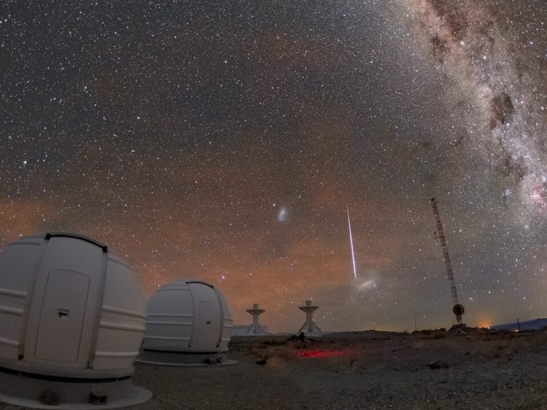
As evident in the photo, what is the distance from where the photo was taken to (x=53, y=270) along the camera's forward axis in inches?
396

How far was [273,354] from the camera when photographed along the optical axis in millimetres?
28019

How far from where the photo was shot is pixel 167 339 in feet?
67.1

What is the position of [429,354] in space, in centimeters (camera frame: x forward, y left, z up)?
(2116, -797, -769)

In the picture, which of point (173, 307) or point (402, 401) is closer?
point (402, 401)

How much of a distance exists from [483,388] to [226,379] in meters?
8.97

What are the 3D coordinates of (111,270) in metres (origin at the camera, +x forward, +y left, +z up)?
(11.09, 4.36, -1.78)

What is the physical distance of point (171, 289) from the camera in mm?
21902

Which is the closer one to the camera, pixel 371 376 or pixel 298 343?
pixel 371 376

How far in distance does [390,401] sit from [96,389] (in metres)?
7.37

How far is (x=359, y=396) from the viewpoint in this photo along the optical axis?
11839 millimetres

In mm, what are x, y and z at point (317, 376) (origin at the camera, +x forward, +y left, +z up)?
(16752, -1773, -6948)

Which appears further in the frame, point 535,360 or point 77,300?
point 535,360

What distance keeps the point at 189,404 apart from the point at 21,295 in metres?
5.00

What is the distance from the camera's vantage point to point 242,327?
221 feet

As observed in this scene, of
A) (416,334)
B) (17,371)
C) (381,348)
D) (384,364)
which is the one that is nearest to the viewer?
(17,371)

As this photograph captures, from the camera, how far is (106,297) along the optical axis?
10.5 m

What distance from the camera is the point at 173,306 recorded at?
2105 centimetres

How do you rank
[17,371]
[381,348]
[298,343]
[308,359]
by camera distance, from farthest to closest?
[298,343], [381,348], [308,359], [17,371]

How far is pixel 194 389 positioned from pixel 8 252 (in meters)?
7.07

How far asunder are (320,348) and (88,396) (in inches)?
1002

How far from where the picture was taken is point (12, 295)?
9.82 meters

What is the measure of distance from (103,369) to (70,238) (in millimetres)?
3539
